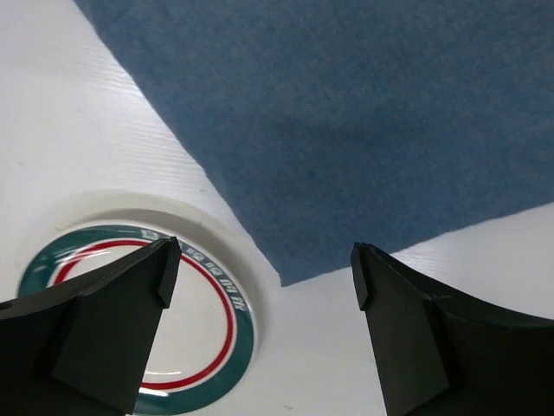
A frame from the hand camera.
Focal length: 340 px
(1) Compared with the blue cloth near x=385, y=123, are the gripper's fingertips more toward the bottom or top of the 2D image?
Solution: Bottom
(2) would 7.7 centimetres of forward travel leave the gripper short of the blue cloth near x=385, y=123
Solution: Yes
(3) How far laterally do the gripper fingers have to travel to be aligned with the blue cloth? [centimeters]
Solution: Right: 7.8 centimetres
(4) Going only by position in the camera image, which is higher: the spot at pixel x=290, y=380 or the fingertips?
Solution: The fingertips
